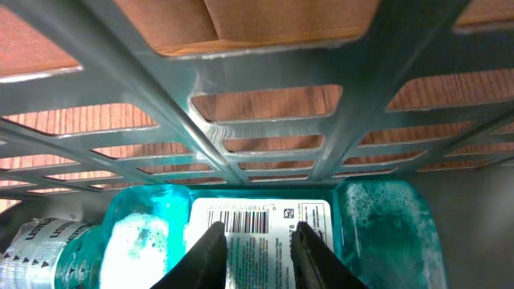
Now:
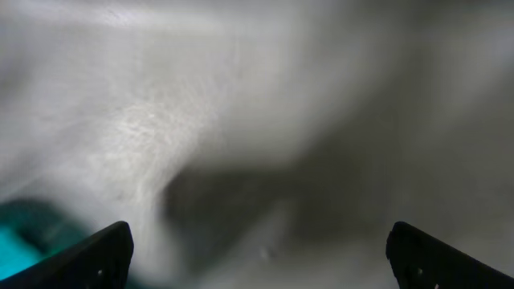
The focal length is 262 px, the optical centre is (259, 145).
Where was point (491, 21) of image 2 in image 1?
[501, 173]
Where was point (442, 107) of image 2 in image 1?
[484, 256]
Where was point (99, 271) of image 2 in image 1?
on the gripper
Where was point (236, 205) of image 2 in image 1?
out of view
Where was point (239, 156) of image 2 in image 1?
out of view
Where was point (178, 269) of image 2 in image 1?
out of view
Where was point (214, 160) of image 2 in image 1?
out of view
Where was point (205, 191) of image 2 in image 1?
out of view
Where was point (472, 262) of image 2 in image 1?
on the gripper
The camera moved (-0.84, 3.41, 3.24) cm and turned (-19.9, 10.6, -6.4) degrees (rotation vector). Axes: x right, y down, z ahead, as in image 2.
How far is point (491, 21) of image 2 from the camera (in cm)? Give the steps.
Same point in image 1: (501, 173)
Lens distortion: small
Without the rotation = (501, 173) rotated by (19.9, -10.6, 6.4) degrees = (426, 104)
Disparity in y = 104 − 21 = 83 px
Pixels from centre = 104 − 145 = -41 px
Depth = (focal length × move down − pixels from centre × move ahead) ÷ disparity = (262 × 3.41 − (-41) × 3.24) ÷ 83 = (893.42 − (-132.84)) ÷ 83 = 1026.26 ÷ 83 = 12.4 cm
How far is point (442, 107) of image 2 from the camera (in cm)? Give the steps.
Same point in image 1: (484, 256)
Lens distortion: small
Without the rotation = (484, 256) rotated by (19.9, -10.6, 6.4) degrees = (390, 169)
Disparity in y = 169 − 107 = 62 px
Pixels from centre = 169 − 145 = 24 px
Depth = (focal length × move down − pixels from centre × move ahead) ÷ disparity = (262 × 3.41 − 24 × 3.24) ÷ 62 = (893.42 − 77.76) ÷ 62 = 815.66 ÷ 62 = 13.2 cm
